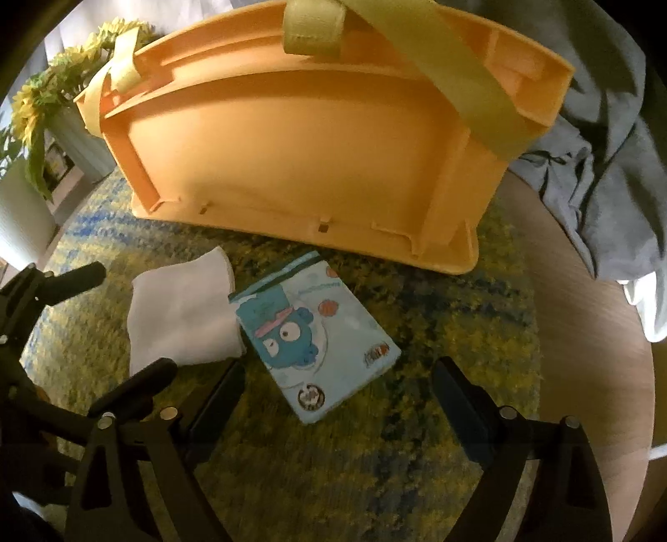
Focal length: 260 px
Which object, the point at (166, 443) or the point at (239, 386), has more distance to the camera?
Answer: The point at (239, 386).
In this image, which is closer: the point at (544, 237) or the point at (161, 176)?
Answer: The point at (161, 176).
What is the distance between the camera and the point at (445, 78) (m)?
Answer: 0.052 m.
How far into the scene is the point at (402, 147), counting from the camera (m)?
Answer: 0.098 m.
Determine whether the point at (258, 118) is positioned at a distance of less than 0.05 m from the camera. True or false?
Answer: False.
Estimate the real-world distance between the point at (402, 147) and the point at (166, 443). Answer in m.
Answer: 0.139 m.
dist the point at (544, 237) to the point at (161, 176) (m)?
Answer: 0.338 m.
